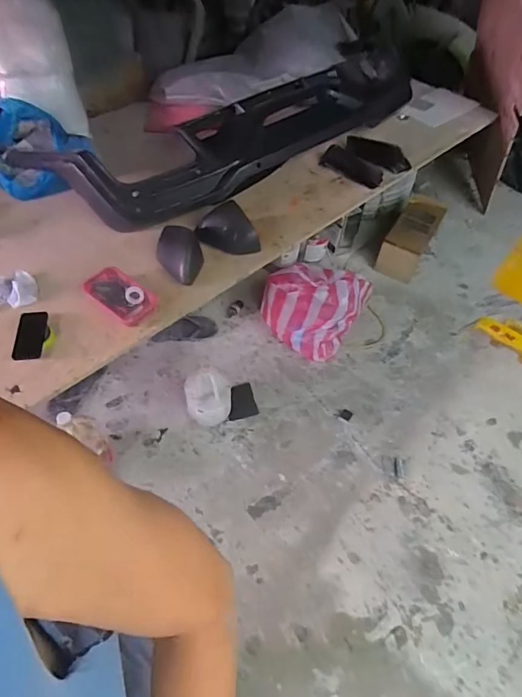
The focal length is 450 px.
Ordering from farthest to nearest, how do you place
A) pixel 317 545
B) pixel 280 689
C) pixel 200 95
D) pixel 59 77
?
1. pixel 200 95
2. pixel 59 77
3. pixel 317 545
4. pixel 280 689

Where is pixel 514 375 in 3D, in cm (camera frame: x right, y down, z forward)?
(96.6, 10.3, 170.5)

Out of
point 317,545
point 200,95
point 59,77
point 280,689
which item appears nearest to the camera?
point 280,689

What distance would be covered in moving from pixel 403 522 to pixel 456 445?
0.347 meters

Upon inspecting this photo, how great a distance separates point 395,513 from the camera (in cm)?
142.0

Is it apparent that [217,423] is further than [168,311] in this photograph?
Yes

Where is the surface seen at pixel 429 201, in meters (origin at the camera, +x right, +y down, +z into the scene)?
(0.749, -0.655, 1.994)

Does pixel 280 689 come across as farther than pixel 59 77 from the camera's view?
No

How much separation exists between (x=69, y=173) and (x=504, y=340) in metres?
1.347

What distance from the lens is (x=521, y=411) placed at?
5.389 ft

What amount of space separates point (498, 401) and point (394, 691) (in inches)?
40.02

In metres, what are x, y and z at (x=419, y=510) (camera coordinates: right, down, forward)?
(0.508, 0.517, 1.429)

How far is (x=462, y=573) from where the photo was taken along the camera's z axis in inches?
51.88

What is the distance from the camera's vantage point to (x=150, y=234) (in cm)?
147.0

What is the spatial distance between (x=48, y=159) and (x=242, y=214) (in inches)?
25.45

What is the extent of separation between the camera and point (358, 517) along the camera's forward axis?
1405 millimetres

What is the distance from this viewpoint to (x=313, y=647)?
46.95 inches

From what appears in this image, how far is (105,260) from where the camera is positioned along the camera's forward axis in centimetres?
140.1

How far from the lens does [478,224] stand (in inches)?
90.49

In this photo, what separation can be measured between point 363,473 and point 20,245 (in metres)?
1.369

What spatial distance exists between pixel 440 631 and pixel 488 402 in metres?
0.803

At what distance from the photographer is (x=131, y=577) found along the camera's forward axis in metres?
0.251
